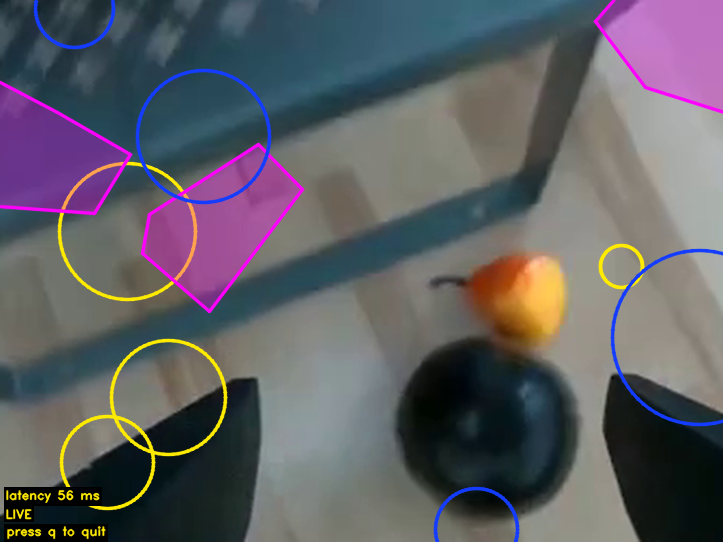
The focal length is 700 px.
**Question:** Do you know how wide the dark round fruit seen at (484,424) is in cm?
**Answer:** 5.5 cm.

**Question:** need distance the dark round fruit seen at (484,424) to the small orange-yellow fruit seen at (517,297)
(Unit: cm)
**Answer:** 4.8 cm.

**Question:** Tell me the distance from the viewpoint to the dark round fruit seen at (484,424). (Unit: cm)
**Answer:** 20.6 cm.

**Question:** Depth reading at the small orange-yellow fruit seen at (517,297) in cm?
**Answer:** 23.2 cm.

